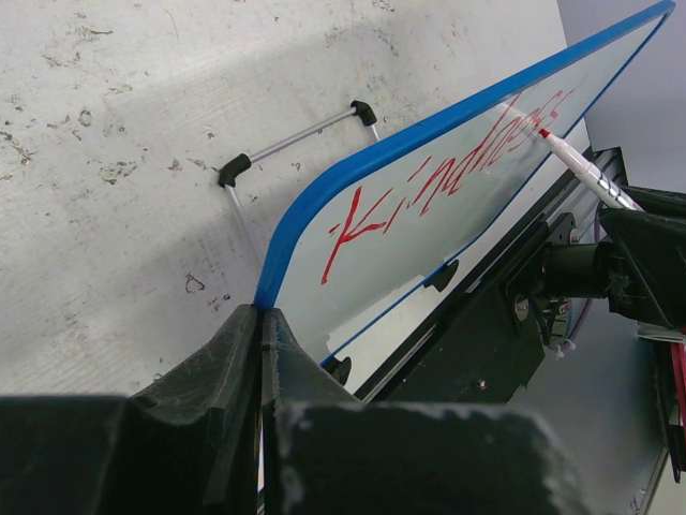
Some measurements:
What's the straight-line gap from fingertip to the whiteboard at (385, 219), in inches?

2.2in.

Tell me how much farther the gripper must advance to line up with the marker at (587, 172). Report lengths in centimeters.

12.0cm.

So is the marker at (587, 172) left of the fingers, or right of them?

Right.

